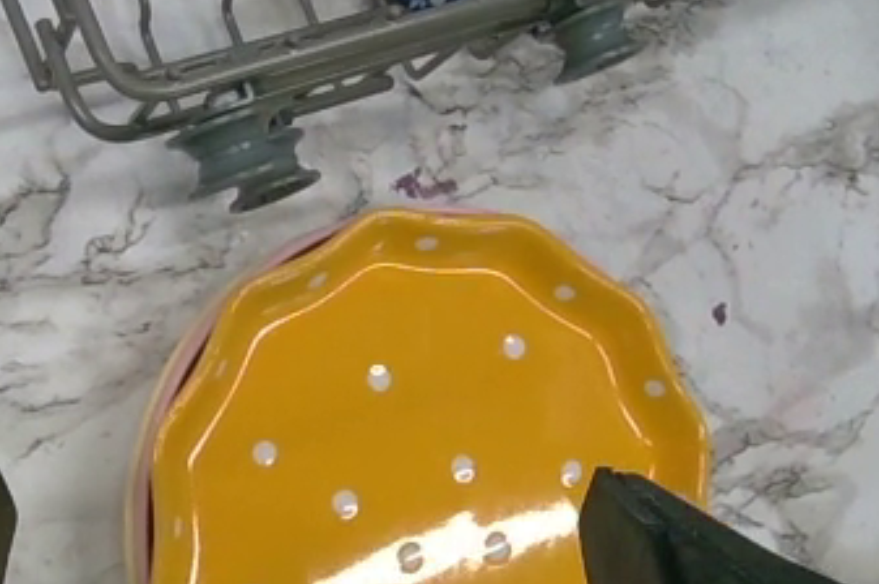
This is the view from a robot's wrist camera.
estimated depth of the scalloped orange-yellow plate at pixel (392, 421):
32.9 cm.
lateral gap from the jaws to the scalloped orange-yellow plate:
Right 2.4 cm.
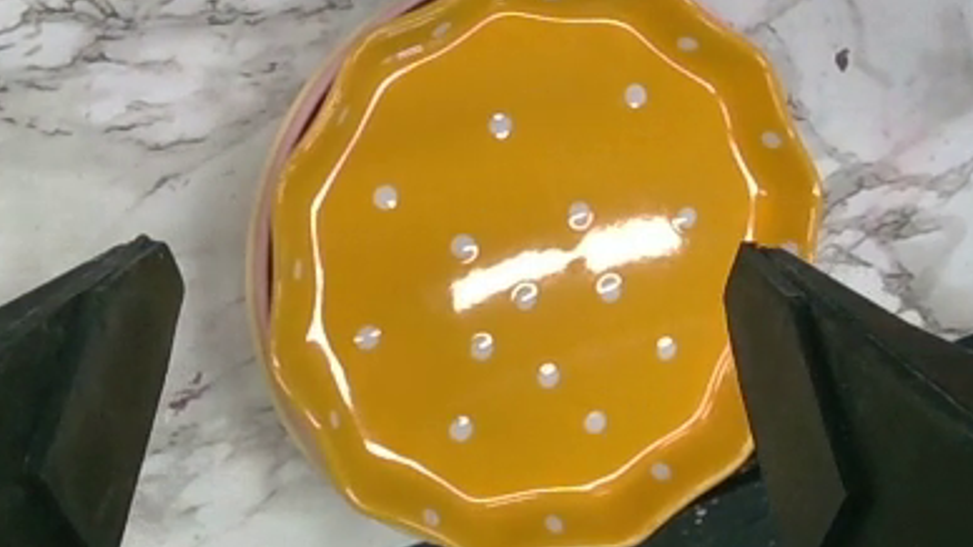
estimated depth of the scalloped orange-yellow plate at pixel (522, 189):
32.5 cm.
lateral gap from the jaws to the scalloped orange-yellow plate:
Right 1.6 cm.
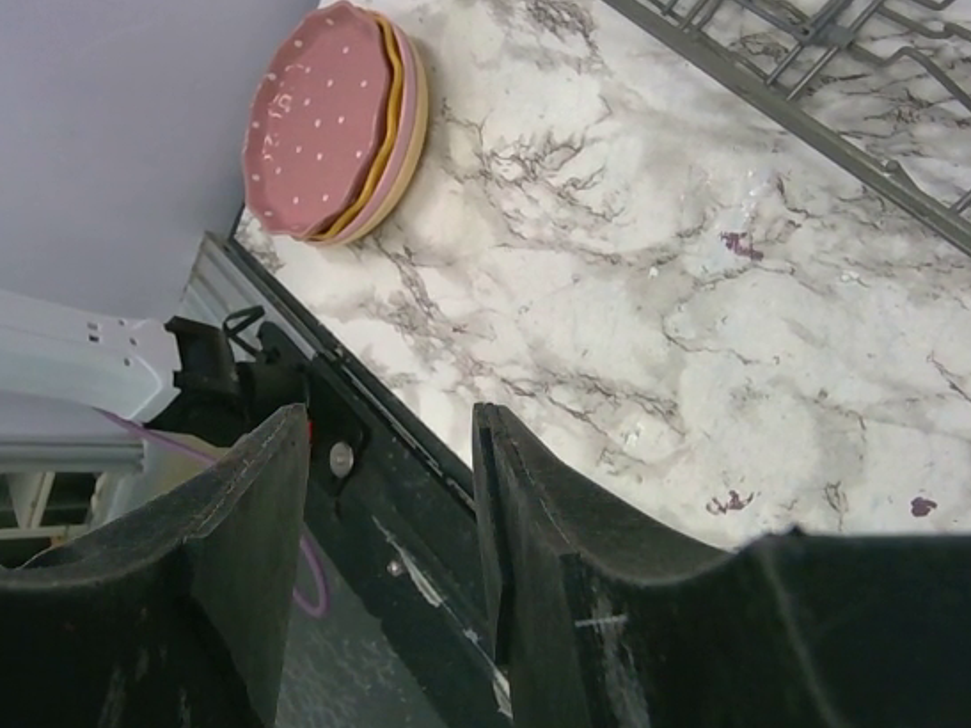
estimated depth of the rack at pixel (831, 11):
34.0 cm.
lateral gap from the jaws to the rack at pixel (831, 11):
Right 21.1 cm.
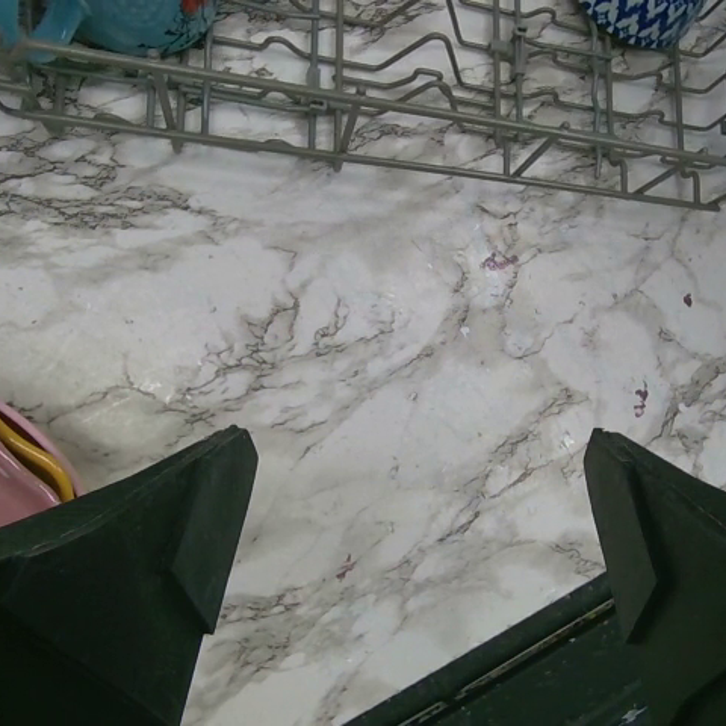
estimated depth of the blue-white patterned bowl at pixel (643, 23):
39.8 cm.
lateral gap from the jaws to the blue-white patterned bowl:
Right 14.2 cm.
